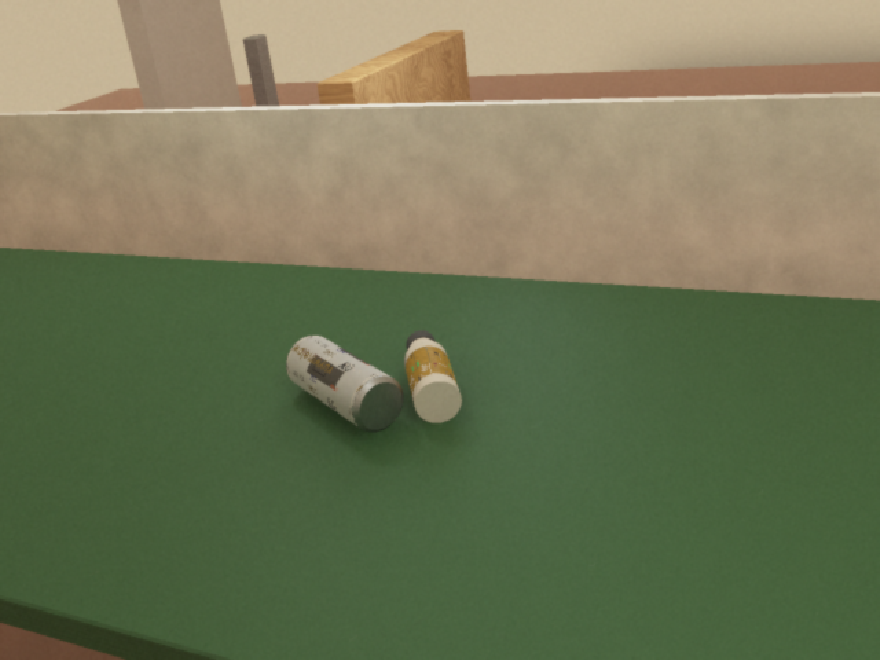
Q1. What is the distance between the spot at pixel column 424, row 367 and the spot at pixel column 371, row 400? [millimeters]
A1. 62

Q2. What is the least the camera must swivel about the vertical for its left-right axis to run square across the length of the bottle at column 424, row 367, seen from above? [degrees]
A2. 5

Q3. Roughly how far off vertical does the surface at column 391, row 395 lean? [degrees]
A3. 0

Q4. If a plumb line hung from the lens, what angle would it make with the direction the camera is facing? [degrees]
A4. 65

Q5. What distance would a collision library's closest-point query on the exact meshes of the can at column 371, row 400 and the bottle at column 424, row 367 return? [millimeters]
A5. 8

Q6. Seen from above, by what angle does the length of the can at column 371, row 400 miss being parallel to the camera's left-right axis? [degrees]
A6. 54

